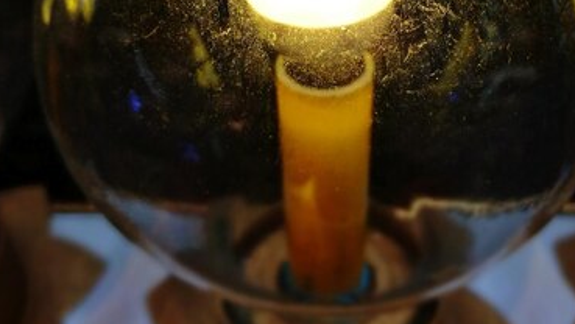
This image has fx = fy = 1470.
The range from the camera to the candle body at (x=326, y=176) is 33 cm.
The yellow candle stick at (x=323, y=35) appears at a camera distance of 30 cm.
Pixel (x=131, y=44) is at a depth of 31 cm.
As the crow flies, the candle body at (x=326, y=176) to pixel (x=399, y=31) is 5 cm.
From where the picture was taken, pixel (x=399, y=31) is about 30 cm away.
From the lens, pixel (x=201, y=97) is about 31 cm away.
